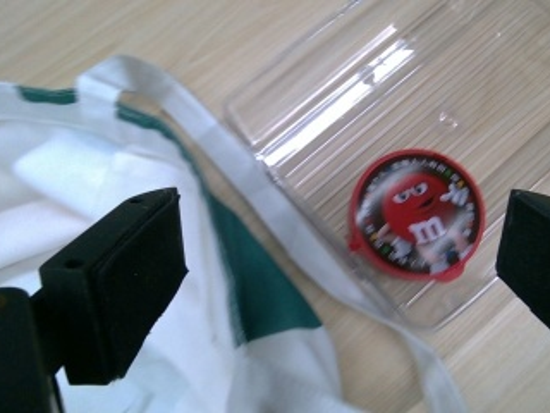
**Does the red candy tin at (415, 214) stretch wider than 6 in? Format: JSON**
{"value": false}

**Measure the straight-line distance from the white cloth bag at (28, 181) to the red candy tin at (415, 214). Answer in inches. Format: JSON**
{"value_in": 9.4}

